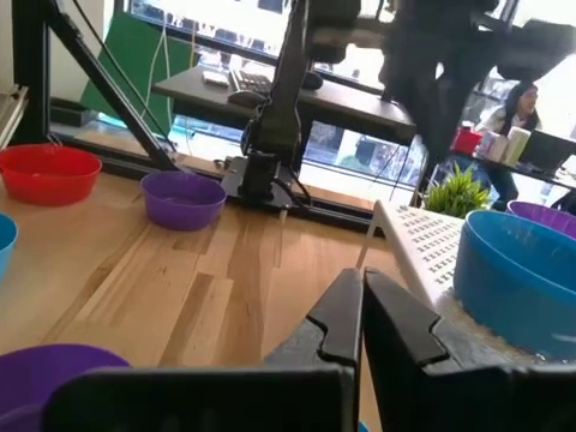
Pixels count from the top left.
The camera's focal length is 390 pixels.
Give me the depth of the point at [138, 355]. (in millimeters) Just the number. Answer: 356
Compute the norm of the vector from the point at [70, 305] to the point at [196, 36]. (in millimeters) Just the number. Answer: 3298
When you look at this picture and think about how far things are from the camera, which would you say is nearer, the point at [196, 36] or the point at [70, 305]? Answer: point at [70, 305]
